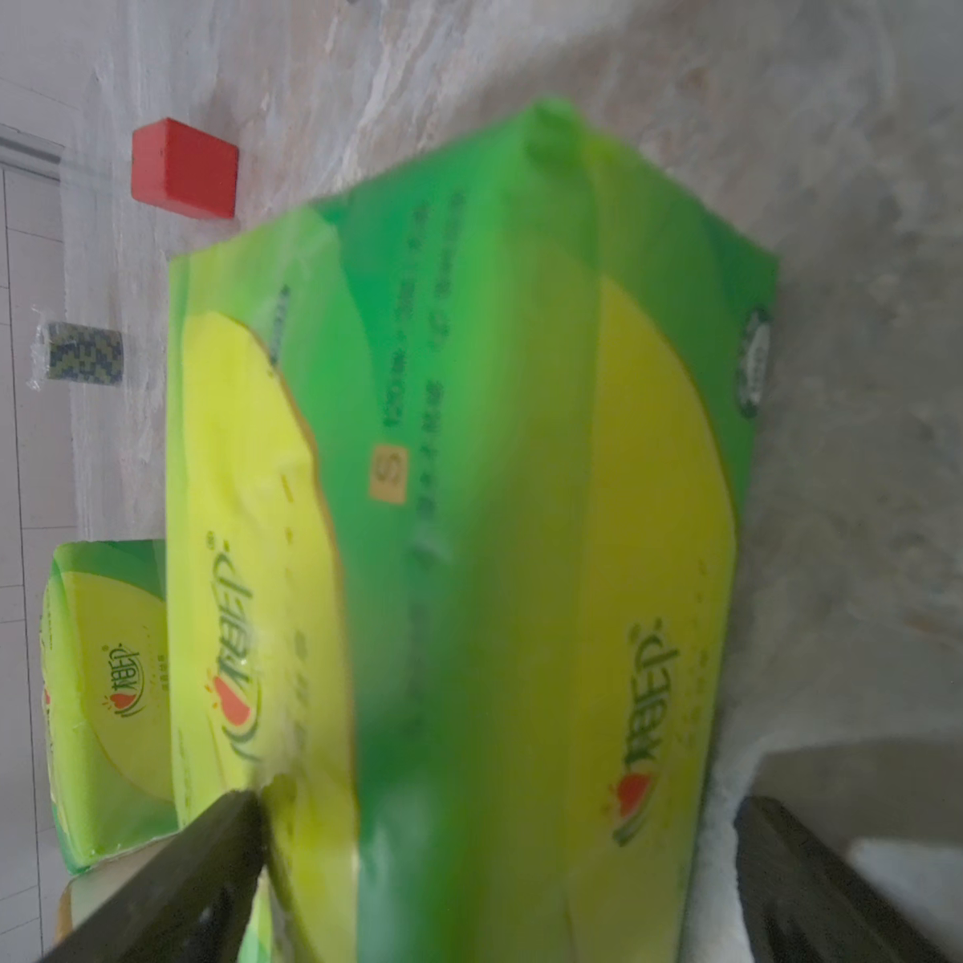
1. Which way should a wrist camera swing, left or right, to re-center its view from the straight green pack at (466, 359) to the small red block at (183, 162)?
Left
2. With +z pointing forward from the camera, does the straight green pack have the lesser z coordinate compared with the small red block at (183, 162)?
Yes
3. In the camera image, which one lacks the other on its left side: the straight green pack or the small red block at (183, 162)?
The small red block
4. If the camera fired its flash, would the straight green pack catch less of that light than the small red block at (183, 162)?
No
